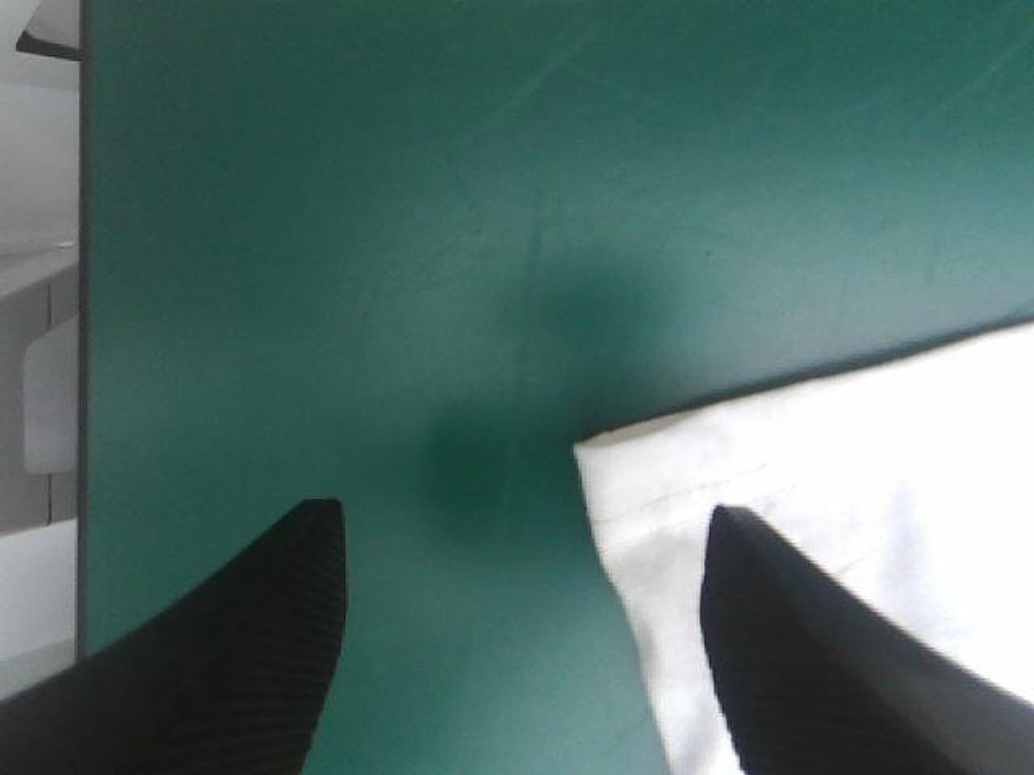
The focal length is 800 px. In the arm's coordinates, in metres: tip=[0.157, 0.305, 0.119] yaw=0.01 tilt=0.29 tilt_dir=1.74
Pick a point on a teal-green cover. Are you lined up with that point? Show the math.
Teal-green cover: pixel (323, 194)
Spot straight below the gripper: (530, 490)
Offset right in the picture ~ -0.043 m
Offset up in the picture ~ 0.059 m
Picture right, in the arm's axes = (cos(yaw), sin(yaw)) = (cos(0.01), sin(0.01)) = (1.000, 0.010)
Picture up, in the arm's axes = (-sin(yaw), cos(yaw)) = (-0.010, 1.000)
Move = offset right * picture right + offset up * picture up = -0.043 * (1.000, 0.010) + 0.059 * (-0.010, 1.000) = (-0.044, 0.059) m
New position = tip + move = (0.157, 0.305) + (-0.044, 0.059) = (0.113, 0.364) m
Distance to move = sqrt((-0.044)**2 + 0.059**2) = 0.074 m
Lined up (within 0.02 m)? 0.074 >= 0.02, so no
